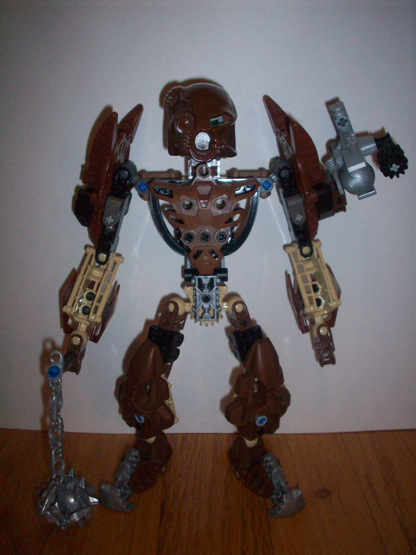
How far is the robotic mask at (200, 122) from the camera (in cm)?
27.4
